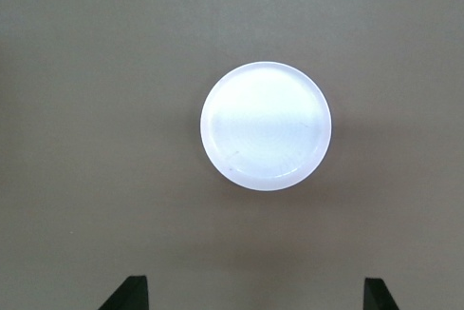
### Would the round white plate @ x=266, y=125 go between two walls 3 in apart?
no

